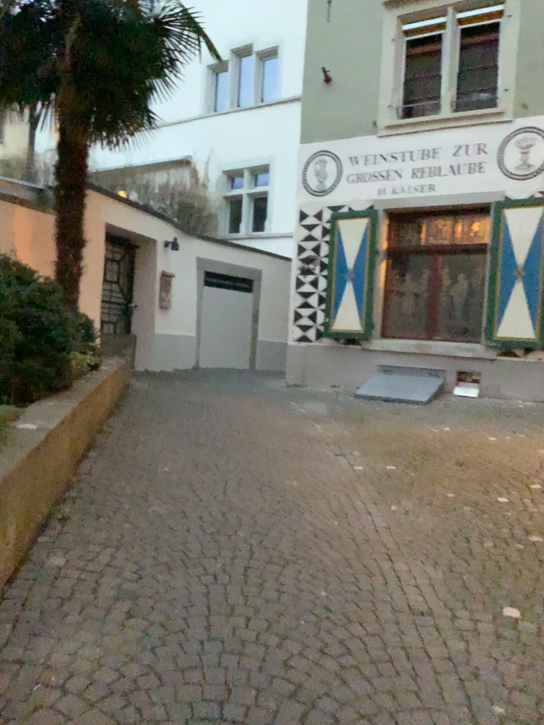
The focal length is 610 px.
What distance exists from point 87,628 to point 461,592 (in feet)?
5.38

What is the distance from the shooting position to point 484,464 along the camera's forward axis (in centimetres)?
485

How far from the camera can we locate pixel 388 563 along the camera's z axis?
3029mm

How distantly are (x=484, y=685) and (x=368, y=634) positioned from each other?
0.44m

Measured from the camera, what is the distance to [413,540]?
3.35 meters

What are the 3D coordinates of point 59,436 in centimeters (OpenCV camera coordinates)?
(-112, 43, 322)

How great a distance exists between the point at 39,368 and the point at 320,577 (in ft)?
7.52

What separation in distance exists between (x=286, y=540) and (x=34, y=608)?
4.37 feet

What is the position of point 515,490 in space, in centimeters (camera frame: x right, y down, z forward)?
(171, 95, 423)

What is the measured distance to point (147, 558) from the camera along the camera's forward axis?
9.08 feet

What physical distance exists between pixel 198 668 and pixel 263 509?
63.5 inches

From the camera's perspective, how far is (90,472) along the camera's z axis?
152 inches

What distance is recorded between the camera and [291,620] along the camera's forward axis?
2.38m

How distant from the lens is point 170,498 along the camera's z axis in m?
3.60

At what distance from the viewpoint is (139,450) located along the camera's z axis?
4.57 meters

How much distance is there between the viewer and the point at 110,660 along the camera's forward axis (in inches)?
78.7

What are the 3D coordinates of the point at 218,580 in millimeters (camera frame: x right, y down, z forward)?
(-229, 984, 2633)
